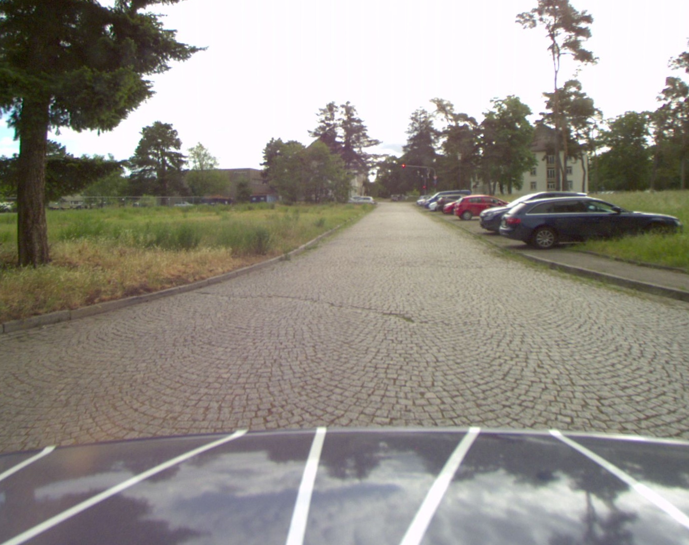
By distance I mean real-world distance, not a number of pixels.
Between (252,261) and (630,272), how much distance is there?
8.48 metres

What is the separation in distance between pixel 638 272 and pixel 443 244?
661 cm

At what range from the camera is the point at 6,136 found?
21.0 ft

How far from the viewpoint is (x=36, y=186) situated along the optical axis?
24.9 ft

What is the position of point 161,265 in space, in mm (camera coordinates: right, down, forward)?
(-4014, -198, 9792)

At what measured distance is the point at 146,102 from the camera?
8.35 m

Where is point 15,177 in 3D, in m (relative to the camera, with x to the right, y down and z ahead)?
(-5.73, -1.65, 7.45)

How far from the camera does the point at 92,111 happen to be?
635cm

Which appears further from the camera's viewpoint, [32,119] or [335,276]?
[335,276]

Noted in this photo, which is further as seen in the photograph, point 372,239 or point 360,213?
point 360,213

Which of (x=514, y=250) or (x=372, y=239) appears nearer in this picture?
(x=514, y=250)

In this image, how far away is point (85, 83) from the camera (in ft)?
20.3

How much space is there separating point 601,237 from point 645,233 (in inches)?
44.2

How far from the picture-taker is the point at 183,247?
1275cm

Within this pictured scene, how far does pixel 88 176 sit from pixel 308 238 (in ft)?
29.6

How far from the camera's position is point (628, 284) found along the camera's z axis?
842cm

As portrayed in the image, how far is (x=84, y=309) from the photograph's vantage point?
22.5ft

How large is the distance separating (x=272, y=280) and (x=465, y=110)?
221 feet

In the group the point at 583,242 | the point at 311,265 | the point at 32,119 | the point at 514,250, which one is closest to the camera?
the point at 32,119

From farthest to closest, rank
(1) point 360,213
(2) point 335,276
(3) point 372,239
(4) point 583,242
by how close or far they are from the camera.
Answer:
1. (1) point 360,213
2. (3) point 372,239
3. (4) point 583,242
4. (2) point 335,276

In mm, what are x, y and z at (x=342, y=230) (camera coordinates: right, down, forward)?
(-146, -2186, 22671)

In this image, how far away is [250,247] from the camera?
11.7 meters

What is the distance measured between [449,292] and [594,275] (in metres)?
3.27
